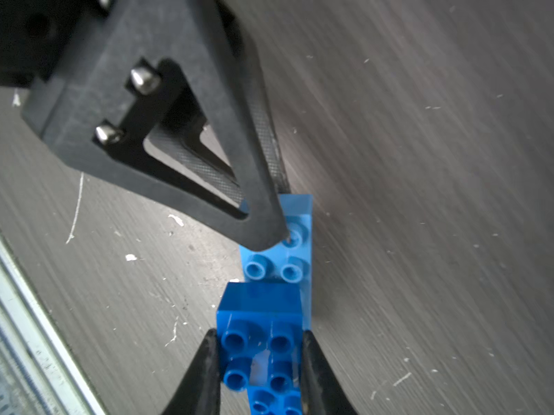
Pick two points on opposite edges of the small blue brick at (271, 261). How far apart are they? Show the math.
True size ≈ 2.9 cm
Edge pixels: (241, 261), (311, 261)
Apparent size = 311 - 241 = 70 px
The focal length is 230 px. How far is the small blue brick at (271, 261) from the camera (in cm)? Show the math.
Distance from the camera = focal length * true size / apparent size = 230 * 2.9 / 70 = 9.5 cm
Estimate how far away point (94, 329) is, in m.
0.235
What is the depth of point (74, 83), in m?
0.066
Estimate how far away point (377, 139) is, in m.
0.178
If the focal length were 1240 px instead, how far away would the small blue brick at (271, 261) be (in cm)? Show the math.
Distance from the camera = focal length * true size / apparent size = 1240 * 2.9 / 70 = 51.4 cm
